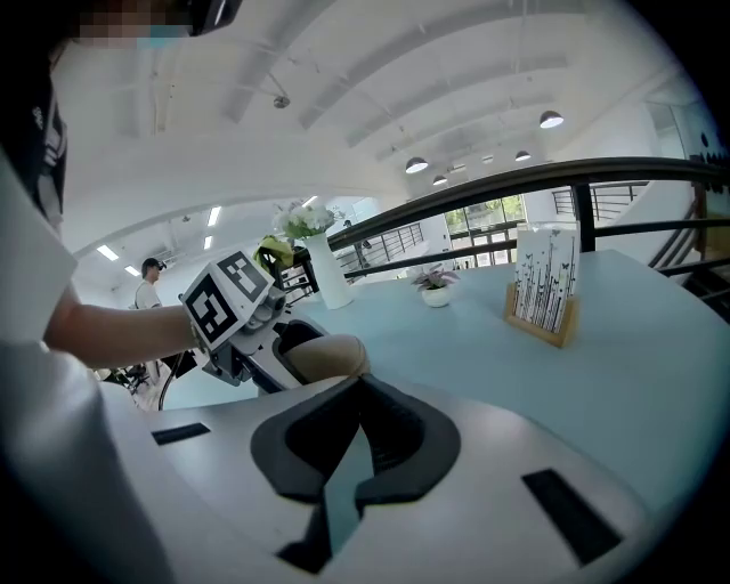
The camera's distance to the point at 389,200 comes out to 5.37 m.
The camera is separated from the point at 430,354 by 0.23 m.
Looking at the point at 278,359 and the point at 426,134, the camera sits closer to the point at 278,359.
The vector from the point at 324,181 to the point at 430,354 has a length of 3.87 m.
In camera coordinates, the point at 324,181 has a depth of 3.19 m.
